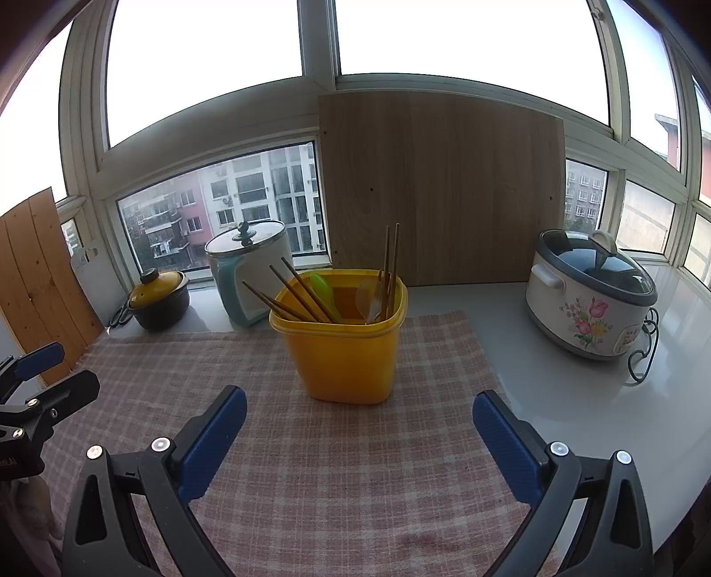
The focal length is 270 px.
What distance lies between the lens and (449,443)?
0.930 feet

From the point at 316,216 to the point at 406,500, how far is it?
0.62 metres

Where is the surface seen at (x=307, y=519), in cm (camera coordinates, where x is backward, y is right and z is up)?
(-22.0, -5.2, -22.1)

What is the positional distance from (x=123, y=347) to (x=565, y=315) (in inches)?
34.94

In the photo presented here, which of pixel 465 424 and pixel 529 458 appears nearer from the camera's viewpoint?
pixel 529 458

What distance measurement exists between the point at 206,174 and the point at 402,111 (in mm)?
493

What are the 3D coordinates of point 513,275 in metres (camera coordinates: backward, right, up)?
(-0.564, 0.365, 0.077)

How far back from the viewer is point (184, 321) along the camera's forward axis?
535 mm

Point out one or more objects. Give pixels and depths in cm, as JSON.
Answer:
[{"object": "floral cooker", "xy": [591, 293], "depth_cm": 28.8}, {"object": "pale spoon", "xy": [371, 300], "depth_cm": 34.3}, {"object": "yellow plastic holder", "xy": [345, 346], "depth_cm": 27.0}, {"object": "green spoon", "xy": [323, 289], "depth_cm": 35.0}, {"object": "wooden board", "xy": [440, 191], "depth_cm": 48.8}, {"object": "pink checked cloth", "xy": [333, 466], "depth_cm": 27.4}]

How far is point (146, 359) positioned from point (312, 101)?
620 millimetres

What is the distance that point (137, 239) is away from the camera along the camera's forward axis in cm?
62.9

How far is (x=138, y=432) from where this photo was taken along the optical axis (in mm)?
293

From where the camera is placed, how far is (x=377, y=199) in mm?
500

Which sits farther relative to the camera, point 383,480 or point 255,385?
point 255,385

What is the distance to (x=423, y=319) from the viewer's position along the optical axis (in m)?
0.48

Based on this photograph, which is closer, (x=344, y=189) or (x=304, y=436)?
(x=304, y=436)

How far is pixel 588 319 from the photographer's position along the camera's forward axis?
30.6 centimetres

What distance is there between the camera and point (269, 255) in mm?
469
